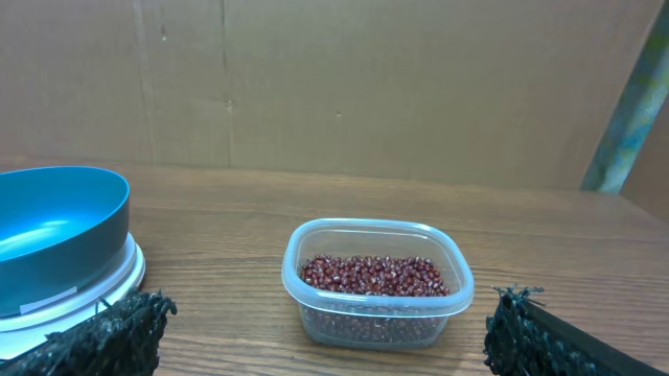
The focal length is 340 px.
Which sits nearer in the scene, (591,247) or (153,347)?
(153,347)

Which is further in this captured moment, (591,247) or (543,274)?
(591,247)

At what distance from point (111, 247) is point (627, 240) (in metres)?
0.643

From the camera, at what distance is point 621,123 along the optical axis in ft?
1.936

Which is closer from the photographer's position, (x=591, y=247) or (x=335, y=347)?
(x=335, y=347)

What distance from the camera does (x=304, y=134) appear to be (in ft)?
1.984

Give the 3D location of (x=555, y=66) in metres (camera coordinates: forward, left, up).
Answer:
(0.551, -0.368, 0.198)

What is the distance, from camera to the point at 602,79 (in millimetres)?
560

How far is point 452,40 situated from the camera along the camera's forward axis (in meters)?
0.537

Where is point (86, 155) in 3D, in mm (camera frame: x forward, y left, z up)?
(627, 458, 59)

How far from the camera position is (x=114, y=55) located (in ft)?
1.820

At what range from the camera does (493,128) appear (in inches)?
23.47

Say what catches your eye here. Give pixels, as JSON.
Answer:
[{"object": "clear tub", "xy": [315, 314]}]

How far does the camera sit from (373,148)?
24.18 inches

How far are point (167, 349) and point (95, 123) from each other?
1.629 feet

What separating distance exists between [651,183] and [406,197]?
1.415 feet

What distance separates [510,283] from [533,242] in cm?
11.4

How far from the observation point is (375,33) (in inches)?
21.08
